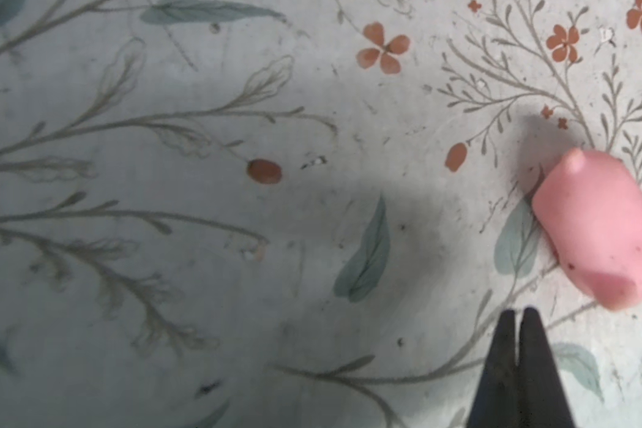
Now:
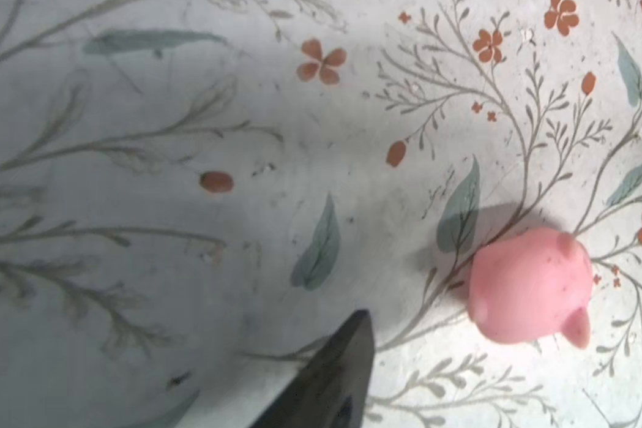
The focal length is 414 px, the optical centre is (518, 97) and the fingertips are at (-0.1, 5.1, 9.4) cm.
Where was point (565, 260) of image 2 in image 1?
[636, 297]
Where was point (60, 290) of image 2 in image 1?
[97, 275]
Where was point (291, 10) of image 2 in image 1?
out of view
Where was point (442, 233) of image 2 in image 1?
[501, 252]
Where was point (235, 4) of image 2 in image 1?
out of view
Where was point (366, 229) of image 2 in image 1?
[418, 239]
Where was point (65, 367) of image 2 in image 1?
[94, 361]
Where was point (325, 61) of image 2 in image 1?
[387, 48]
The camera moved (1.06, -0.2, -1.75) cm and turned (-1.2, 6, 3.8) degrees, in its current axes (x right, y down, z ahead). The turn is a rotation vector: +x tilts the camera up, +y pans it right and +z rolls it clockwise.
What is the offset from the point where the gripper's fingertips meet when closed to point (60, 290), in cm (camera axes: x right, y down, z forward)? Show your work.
In image 1: (97, 275)
Lens distortion: small
Corrected for the turn = (97, 275) rotated by (1.2, -6, -3.8) degrees = (18, 318)
Shift in x = 18 - 60 = -42 px
Pixels from centre = 18 - 518 = -500 px
Depth = (focal length · move right - pixels from centre · move ahead) / shift = (414 · 1.06 - (-500) · (-1.75)) / (-42) = (438.84 - 875) / (-42) = -436.16 / (-42) = 10.4 cm
Right of the camera ≈ -11.6 cm
Down from the camera ≈ 4.6 cm
From the fingertips = (right, down, depth) - fingertips = (-11.6, 4.6, 10.4) - (-0.1, 5.1, 9.4) = (-11.5, -0.5, 1.0) cm
If I closed now, would that point be between the fingertips? no
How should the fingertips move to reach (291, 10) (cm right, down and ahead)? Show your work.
In image 1: out of view, so can't triangulate
Depth by eye ≈ 12.8 cm
Right of the camera ≈ -7.0 cm
Down from the camera ≈ -2.5 cm
From the fingertips = (right, down, depth) - fingertips = (-7.0, -2.5, 12.8) - (-0.1, 5.1, 9.4) = (-6.9, -7.6, 3.4) cm
If I closed now, would that point be between the fingertips? no
